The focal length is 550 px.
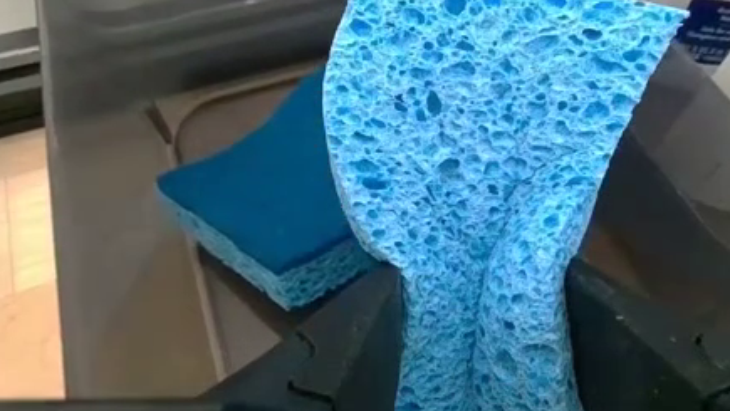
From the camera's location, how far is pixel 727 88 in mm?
159

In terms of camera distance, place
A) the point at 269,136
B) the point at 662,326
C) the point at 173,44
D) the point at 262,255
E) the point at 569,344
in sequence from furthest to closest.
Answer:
the point at 173,44 → the point at 269,136 → the point at 262,255 → the point at 569,344 → the point at 662,326

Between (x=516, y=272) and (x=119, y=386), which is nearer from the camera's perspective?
(x=516, y=272)

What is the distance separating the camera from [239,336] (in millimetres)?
174

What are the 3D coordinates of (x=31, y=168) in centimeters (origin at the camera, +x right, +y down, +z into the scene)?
(-12.1, -1.4, 21.1)

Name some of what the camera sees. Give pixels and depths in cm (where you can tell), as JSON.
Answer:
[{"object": "light-blue sponge", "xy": [490, 111], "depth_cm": 10.2}, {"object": "small grey tray", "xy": [104, 76]}]

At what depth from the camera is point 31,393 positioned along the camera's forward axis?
172mm

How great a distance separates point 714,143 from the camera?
0.126m

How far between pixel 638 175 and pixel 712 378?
0.108 meters

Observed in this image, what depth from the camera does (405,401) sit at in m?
0.104

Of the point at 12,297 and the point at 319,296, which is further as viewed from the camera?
the point at 12,297

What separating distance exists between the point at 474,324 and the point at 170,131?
156 mm

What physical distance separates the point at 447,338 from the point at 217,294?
10.1 cm

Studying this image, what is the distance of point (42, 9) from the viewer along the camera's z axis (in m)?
0.136

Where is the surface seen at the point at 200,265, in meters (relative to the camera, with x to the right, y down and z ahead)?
(-0.053, 0.020, 0.186)

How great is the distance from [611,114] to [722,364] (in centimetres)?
5.0

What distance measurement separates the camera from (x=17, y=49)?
21.2 centimetres

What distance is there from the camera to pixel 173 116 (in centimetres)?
21.8
